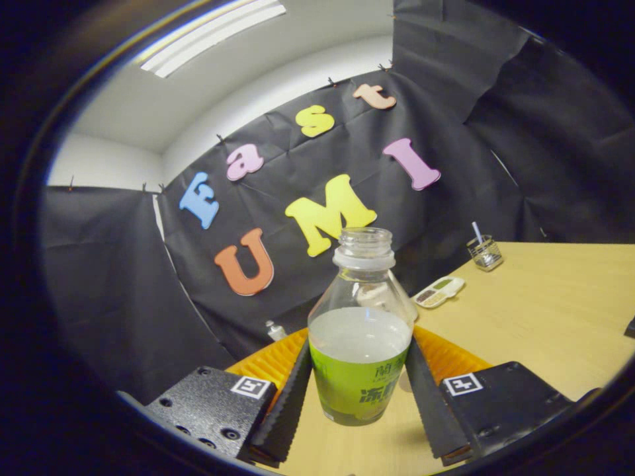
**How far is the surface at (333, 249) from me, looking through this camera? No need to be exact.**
Roughly 88 cm.

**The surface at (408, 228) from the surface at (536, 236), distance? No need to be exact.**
Roughly 72 cm.

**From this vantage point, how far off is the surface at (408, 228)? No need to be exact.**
Roughly 80 cm.

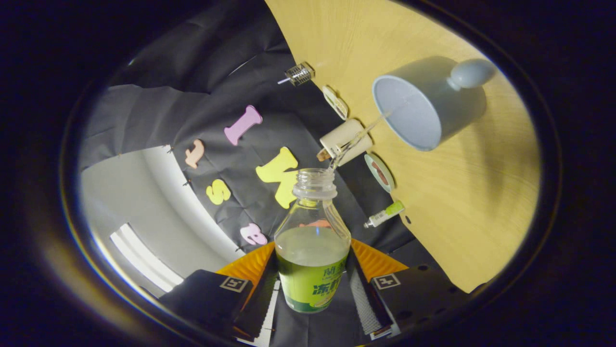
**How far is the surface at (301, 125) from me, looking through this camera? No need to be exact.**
Roughly 80 cm.

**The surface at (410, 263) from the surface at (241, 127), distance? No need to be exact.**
Roughly 142 cm.

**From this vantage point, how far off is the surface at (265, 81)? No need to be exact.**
Roughly 73 cm.

